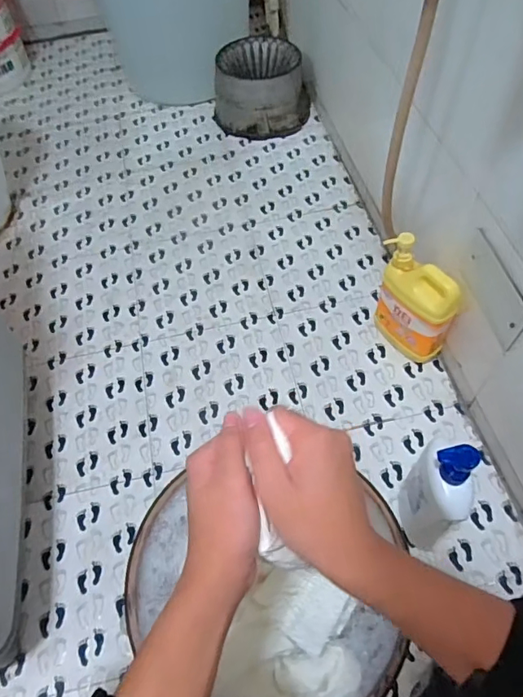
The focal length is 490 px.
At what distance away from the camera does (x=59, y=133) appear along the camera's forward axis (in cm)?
154.1

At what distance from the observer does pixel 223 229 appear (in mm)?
1256

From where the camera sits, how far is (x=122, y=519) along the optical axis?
874 millimetres

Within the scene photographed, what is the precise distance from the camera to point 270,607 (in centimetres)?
54.8

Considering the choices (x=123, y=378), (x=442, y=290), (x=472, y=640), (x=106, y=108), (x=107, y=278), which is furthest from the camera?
(x=106, y=108)

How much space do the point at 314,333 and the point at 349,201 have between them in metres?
0.429

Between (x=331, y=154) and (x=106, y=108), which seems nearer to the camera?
(x=331, y=154)

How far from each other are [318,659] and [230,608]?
10.33 inches

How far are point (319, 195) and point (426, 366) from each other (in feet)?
1.869

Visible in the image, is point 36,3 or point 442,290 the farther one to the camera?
point 36,3

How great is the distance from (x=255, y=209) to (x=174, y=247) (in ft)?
0.779

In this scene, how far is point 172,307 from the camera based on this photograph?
1127mm

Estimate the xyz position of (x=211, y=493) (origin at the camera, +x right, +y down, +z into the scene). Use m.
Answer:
(-0.035, 0.101, 0.344)

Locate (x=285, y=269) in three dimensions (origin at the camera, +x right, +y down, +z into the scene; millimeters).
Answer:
(57, -189, 1174)

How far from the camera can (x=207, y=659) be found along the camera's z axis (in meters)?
0.311

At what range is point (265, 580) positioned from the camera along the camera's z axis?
1.876 feet

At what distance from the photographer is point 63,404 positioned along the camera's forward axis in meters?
1.008

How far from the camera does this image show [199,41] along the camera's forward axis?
1519mm

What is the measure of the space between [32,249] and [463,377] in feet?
3.501

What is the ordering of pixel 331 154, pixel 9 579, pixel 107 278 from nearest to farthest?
pixel 9 579 → pixel 107 278 → pixel 331 154

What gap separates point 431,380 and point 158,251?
0.715 metres

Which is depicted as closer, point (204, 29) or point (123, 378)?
point (123, 378)

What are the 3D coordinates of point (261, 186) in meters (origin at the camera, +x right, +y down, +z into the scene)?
(0.001, -0.438, 1.338)
